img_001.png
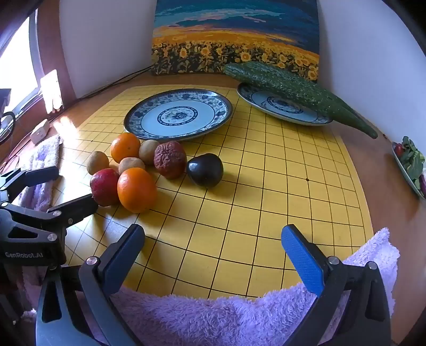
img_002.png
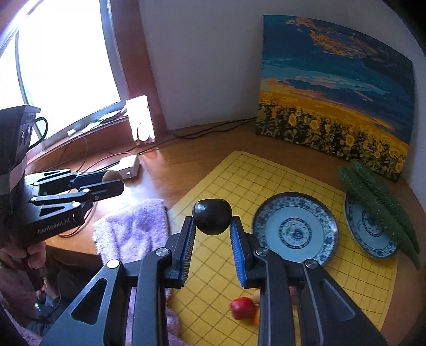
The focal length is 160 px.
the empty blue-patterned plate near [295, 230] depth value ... 22.9 centimeters
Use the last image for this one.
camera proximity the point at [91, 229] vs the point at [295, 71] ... The point at [91, 229]
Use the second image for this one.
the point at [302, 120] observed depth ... 36.8 centimeters
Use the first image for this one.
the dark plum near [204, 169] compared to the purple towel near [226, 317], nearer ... The purple towel
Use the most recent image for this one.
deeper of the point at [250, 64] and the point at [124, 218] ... The point at [250, 64]
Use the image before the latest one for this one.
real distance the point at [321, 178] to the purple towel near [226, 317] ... 15.7 centimeters
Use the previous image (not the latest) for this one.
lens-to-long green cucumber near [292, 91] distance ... 20.5 centimeters
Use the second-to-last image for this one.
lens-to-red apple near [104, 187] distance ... 10.8 centimeters
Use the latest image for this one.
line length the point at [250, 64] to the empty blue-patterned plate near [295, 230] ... 47.0 centimeters
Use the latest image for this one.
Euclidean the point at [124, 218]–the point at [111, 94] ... 53.7 centimeters
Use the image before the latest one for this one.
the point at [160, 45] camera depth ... 34.1 centimeters
